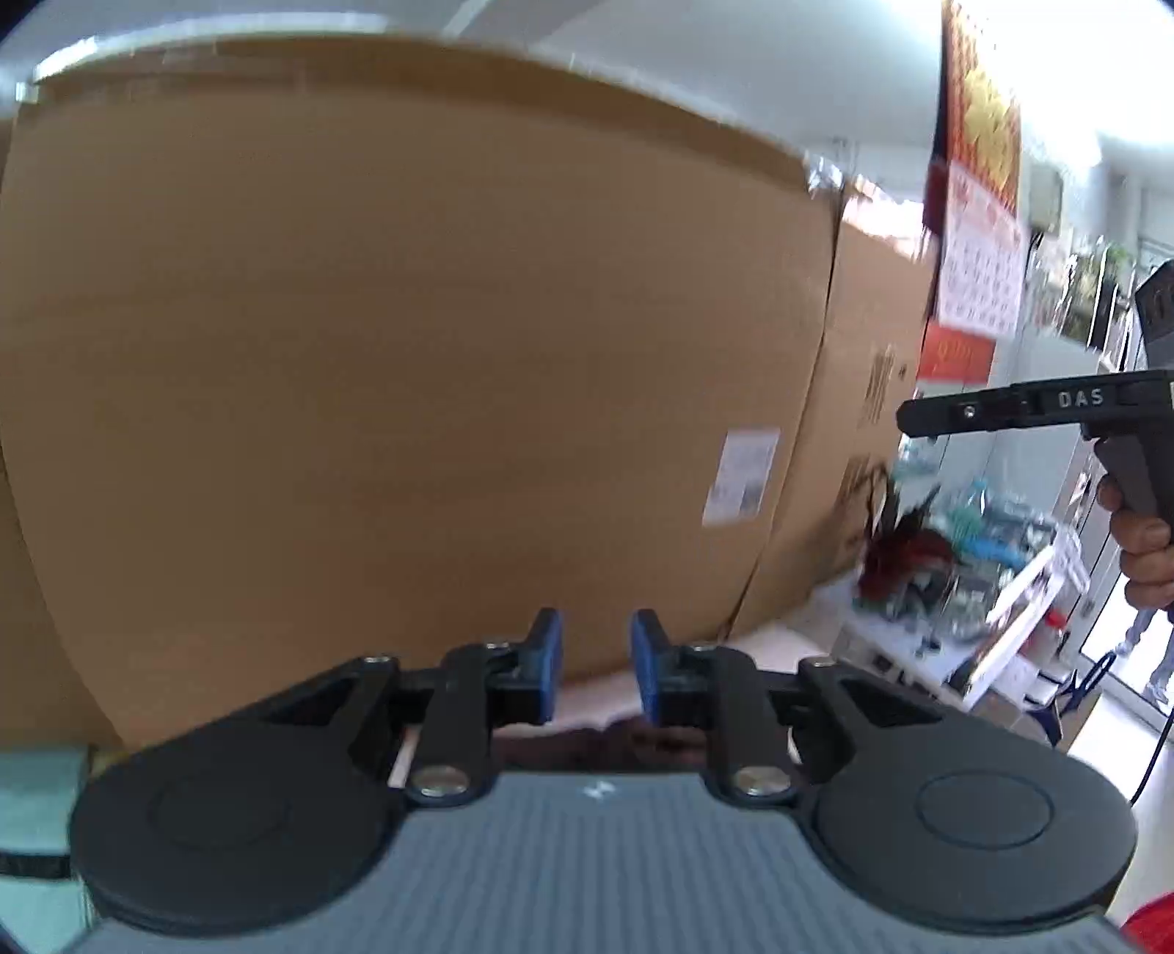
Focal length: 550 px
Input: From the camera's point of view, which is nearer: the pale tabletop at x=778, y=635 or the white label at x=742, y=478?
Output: white label
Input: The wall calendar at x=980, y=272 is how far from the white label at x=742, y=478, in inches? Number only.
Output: 25.5
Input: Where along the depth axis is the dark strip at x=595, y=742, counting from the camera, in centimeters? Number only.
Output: 40.8
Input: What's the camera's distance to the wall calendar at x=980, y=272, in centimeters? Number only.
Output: 70.7
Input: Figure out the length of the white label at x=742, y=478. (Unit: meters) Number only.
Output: 0.097
